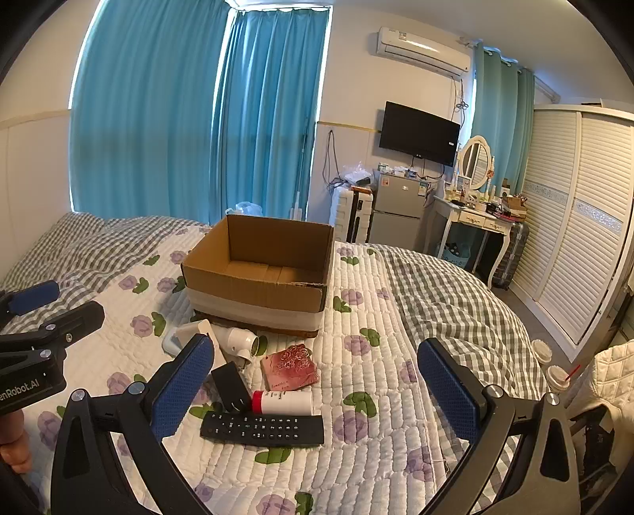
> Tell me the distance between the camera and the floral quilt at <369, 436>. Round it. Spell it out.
Twenty-two centimetres.
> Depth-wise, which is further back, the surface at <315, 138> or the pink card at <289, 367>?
The surface at <315, 138>.
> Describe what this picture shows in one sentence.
Black gripper jaws reach over a bed with a floral quilt, where an open cardboard box sits behind a small group of objects, with curtains, a TV, a small fridge, a vanity table and a wardrobe in the background.
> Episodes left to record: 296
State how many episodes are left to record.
There are 296 episodes left to record.
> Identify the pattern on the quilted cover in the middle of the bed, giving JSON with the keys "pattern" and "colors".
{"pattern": "floral", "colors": ["white", "purple", "green"]}
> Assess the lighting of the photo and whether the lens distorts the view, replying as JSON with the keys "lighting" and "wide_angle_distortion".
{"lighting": "bright indoor light", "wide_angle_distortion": true}
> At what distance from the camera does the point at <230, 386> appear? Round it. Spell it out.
Twenty-seven centimetres.
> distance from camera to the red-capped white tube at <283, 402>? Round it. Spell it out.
Twenty-seven centimetres.
